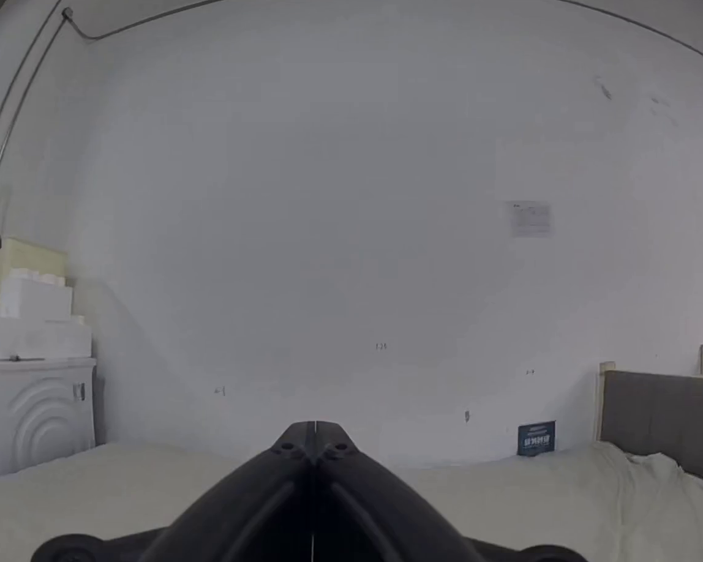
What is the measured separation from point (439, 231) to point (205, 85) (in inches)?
56.24

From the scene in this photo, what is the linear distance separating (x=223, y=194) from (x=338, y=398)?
1.00m

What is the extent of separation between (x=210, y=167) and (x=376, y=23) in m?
1.23

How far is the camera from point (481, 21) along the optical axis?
62.94 inches

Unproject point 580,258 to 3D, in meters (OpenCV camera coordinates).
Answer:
(1.008, -0.096, 1.324)

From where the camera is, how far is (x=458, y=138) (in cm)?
144.1

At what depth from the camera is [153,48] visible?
1668mm

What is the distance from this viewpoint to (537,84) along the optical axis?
1496mm

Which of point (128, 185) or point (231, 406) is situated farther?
point (128, 185)

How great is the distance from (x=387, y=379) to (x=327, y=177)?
2.809 feet

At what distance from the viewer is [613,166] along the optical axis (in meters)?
1.40

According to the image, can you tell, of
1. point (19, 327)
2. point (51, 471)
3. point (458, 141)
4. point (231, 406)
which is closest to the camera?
point (51, 471)

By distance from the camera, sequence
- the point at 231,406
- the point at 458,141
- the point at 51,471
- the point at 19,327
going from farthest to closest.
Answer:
the point at 458,141 > the point at 231,406 > the point at 19,327 > the point at 51,471

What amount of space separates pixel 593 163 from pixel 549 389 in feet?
3.61

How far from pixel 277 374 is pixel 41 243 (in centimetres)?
160.3

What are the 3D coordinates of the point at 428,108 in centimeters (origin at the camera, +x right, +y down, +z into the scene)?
(37.4, -80.3, 147.4)

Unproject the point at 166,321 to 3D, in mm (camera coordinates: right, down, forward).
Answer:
(-790, 175, 1345)

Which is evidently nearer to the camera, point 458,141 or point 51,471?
point 51,471

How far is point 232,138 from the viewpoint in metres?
1.49

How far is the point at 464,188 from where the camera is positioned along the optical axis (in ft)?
4.58

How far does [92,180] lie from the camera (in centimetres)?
149.6

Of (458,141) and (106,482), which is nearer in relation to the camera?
(106,482)

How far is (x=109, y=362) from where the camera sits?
131.8 centimetres
